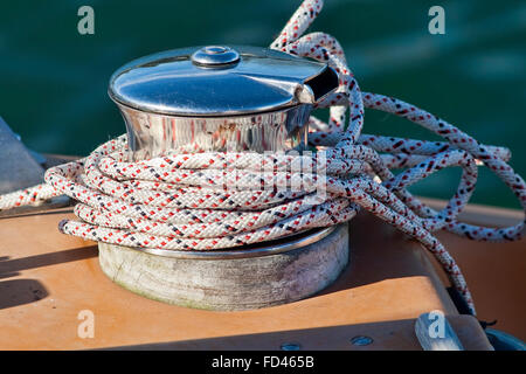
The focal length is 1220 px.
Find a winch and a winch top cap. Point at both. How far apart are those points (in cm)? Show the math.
Winch: pixel (225, 125), depth ≈ 68.3 cm
Winch top cap: pixel (219, 81), depth ≈ 69.1 cm
Gap across the image ≈ 2.6 cm
Depth gap = 69.1 − 68.3 = 0.8 cm
Total distance = √(gap across the image² + depth gap²) = √(2.6² + 0.8²) = 2.7 cm
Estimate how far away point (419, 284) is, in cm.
72.9
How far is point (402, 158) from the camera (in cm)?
85.5
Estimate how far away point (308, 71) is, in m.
0.716
